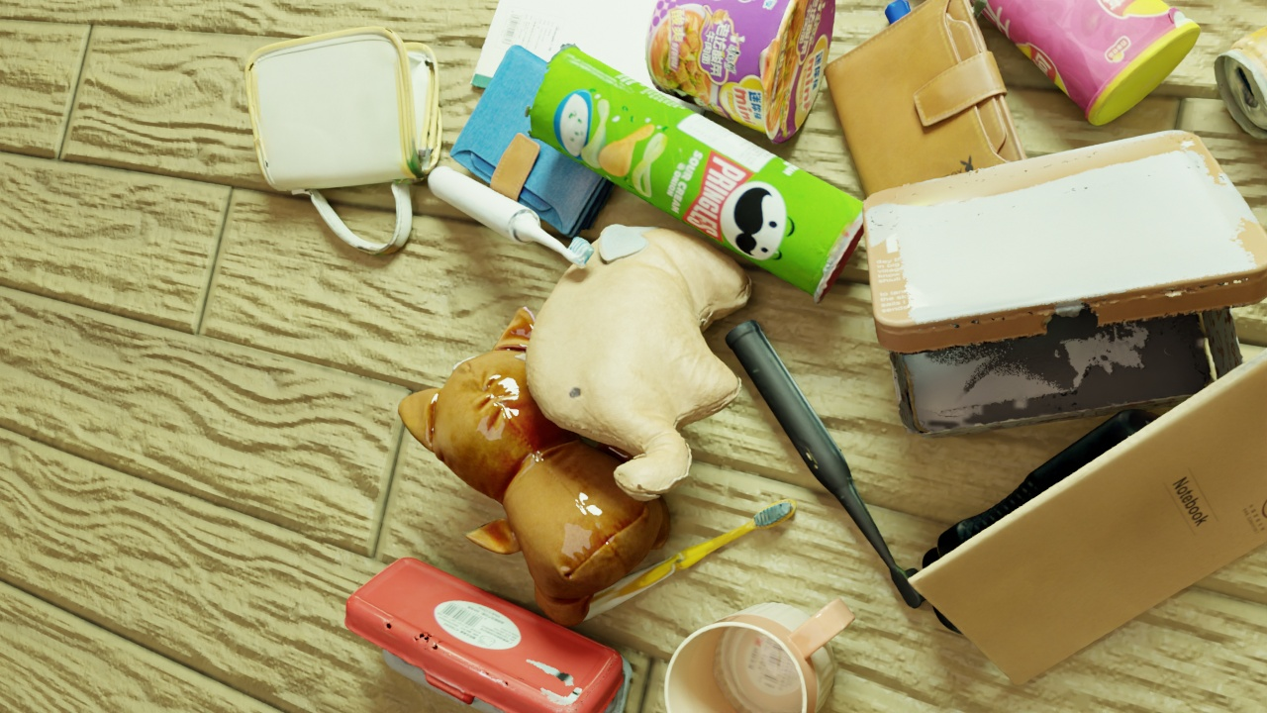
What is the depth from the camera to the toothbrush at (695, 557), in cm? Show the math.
Edges: (588, 608), (796, 503)
Actual size across the line of sight ≈ 16.2 cm
Apparent size = √((796 − 588)² + (608 − 503)²) = 233 px
Focal length ≈ 910 px
Distance = focal length × actual size / apparent size = 910 × 16.2 / 233 = 63.3 cm
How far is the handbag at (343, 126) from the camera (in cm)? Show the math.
Edges: (364, 27), (366, 253)
Actual size across the line of sight ≈ 19.1 cm
Apparent size = √((366 − 364)² + (253 − 27)²) = 226 px
Distance = focal length × actual size / apparent size = 910 × 19.1 / 226 = 76.9 cm
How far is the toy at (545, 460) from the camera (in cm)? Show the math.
Edges: (458, 363), (613, 585)
Actual size across the line of sight ≈ 18.7 cm
Apparent size = √((613 − 458)² + (585 − 363)²) = 271 px
Distance = focal length × actual size / apparent size = 910 × 18.7 / 271 = 62.8 cm
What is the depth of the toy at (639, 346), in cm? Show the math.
Edges: (743, 271), (614, 480)
Actual size across the line of sight ≈ 15.5 cm
Apparent size = √((743 − 614)² + (480 − 271)²) = 246 px
Distance = focal length × actual size / apparent size = 910 × 15.5 / 246 = 57.3 cm
